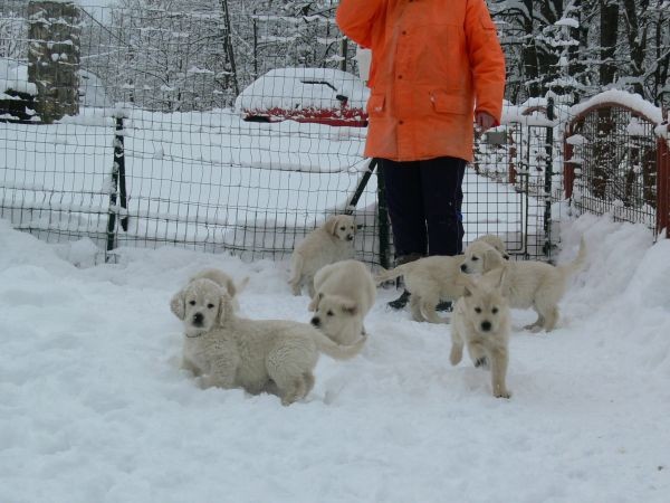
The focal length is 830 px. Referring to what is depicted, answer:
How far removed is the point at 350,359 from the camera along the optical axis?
4.48 metres

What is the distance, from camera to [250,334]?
14.1ft

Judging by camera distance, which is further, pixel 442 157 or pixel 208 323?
pixel 442 157

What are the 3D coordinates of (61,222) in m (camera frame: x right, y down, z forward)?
(-2.49, -0.26, 7.57)

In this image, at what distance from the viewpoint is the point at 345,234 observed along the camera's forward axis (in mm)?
7195

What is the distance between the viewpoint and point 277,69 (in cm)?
1005

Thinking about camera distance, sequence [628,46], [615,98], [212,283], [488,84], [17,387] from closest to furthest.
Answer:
[17,387] → [212,283] → [488,84] → [615,98] → [628,46]

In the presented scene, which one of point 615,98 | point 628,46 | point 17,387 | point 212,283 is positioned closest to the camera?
point 17,387

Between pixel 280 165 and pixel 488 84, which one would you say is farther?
pixel 280 165

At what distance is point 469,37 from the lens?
6.11 m

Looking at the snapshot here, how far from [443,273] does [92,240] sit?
3279 mm

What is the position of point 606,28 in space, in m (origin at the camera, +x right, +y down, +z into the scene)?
(5.01, -4.10, 15.27)

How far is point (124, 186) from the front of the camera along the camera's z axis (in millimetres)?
7539

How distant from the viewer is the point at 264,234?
24.9ft

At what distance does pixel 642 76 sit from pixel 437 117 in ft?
27.0

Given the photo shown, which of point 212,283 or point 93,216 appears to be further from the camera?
point 93,216

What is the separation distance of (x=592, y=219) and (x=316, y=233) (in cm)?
249

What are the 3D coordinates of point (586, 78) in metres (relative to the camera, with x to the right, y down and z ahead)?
(4.53, -3.10, 14.92)

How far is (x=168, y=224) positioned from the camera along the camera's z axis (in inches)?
308

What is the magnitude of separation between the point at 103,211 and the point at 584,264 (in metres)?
4.17

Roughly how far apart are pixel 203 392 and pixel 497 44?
3552 mm

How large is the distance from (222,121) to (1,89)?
2.23m

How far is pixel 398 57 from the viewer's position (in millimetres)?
6121
